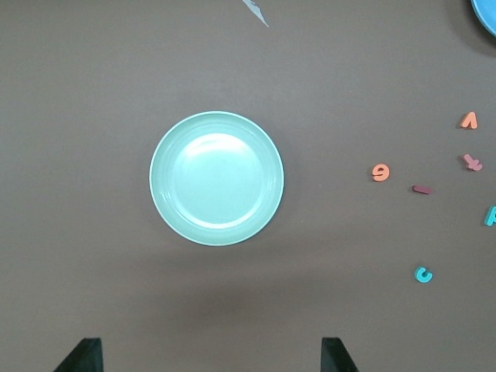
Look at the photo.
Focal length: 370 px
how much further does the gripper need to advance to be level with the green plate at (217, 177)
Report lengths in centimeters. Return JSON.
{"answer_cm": 40.6}
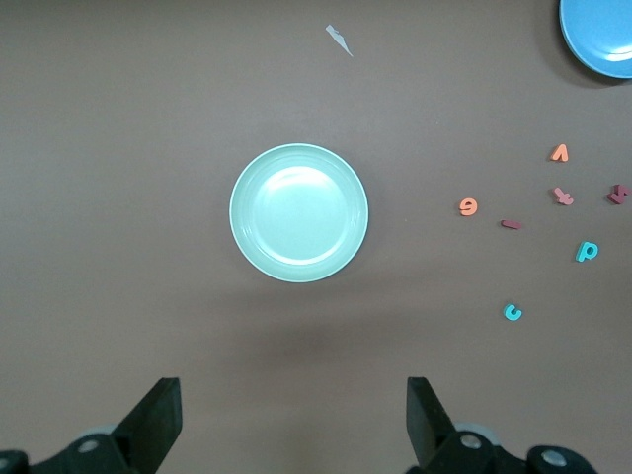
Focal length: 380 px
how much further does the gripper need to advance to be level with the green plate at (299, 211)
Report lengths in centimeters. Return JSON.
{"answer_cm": 40.6}
